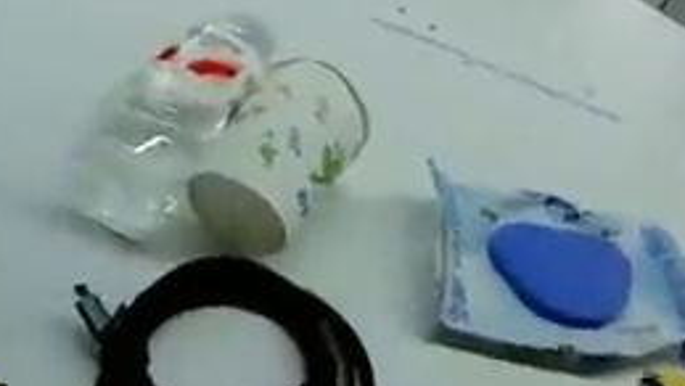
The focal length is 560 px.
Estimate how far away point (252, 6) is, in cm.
44.9
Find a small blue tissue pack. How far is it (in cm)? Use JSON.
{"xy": [554, 284], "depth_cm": 30.7}
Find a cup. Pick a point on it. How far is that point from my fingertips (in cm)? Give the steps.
Where the fingertips would meet: pixel (312, 358), depth ≈ 12.4 cm
Cup: pixel (294, 133), depth ≈ 25.2 cm
Forward = object depth − fingertip depth = 25.2 − 12.4 = 12.8 cm
Right of the fingertips ≈ -1.0 cm
Down from the fingertips ≈ -5.5 cm
Distance = √(forward² + right² + down²) = √(12.8² + (-1.0)² + (-5.5)²) = 14.0 cm
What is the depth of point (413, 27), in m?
0.52
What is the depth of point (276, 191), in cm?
23.9
